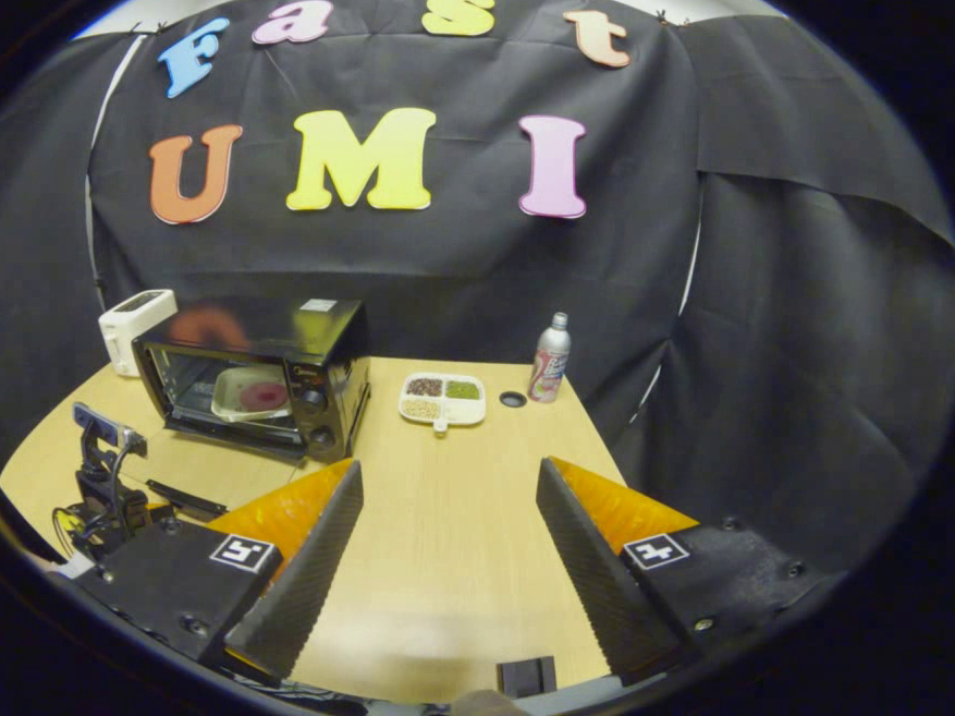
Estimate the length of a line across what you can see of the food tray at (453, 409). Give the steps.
True size ~ 15.6 cm
Edge pixels: (399, 399), (484, 406)
Size in the image = sqrt((484 - 399)**2 + (406 - 399)**2) = 85 px
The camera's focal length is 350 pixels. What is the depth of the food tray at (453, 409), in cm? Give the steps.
Depth = focal length * true size / size in the image = 350 * 15.6 / 85 = 64.2 cm
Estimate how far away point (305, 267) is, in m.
0.781
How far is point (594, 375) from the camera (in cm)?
89.3
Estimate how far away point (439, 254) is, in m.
0.779
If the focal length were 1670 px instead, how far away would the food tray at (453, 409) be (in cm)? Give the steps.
Depth = focal length * true size / size in the image = 1670 * 15.6 / 85 = 306.5 cm
